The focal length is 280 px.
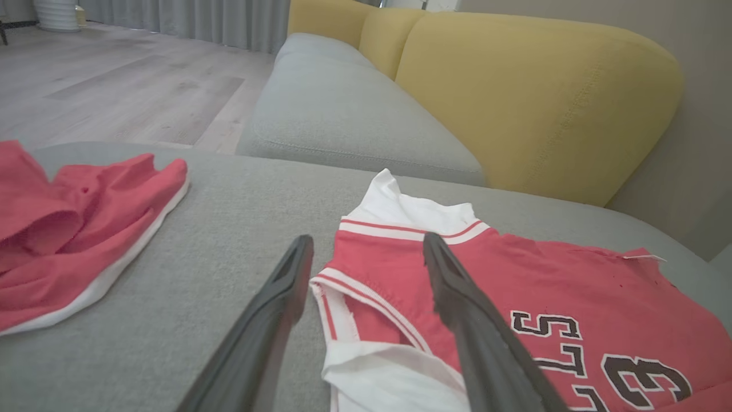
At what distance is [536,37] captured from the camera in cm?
63.8

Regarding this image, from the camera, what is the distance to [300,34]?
2194mm

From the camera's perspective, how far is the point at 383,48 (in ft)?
5.519

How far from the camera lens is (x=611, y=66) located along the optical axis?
0.499 metres

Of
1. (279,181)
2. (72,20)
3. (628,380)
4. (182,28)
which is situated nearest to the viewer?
(628,380)

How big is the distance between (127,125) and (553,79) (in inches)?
57.97

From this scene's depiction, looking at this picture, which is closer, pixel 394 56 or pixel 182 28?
pixel 394 56

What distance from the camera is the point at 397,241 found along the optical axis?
25.7cm

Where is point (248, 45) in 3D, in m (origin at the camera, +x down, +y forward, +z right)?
(-1.950, 3.085, -1.326)

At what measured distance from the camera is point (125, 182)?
22.7cm

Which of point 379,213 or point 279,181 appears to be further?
point 279,181

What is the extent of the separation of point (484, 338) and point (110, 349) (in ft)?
0.638

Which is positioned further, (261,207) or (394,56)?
(394,56)

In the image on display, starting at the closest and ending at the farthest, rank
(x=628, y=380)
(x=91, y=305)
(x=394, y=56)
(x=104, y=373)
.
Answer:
(x=104, y=373), (x=91, y=305), (x=628, y=380), (x=394, y=56)

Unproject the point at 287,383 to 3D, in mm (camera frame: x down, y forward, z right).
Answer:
(94, 156, -44)

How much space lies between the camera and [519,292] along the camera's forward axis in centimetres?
24.9

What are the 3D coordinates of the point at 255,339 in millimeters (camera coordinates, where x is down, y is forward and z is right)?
(28, 64, -26)

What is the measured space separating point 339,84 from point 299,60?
413 millimetres

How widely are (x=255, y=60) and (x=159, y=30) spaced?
1.230 metres

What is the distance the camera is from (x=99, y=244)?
181mm

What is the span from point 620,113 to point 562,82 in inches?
5.14

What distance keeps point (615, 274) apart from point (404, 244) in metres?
0.255

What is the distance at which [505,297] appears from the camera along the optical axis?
0.241 meters
